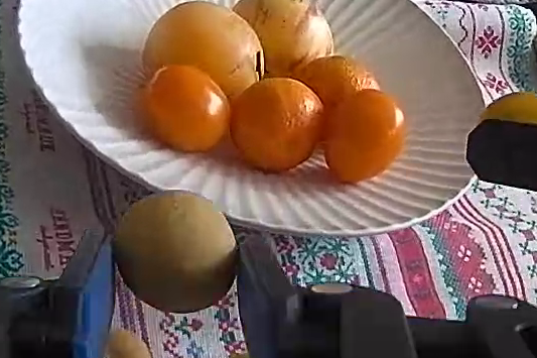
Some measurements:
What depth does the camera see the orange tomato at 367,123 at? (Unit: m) Looks like 0.282 metres.
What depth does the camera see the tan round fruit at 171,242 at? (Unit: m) Looks like 0.145 metres.
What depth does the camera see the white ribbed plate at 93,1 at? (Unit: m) Looks like 0.339 metres.
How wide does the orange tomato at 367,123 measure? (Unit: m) Something like 0.031 metres.
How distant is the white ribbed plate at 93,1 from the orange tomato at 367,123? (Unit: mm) My estimate is 135 millimetres.
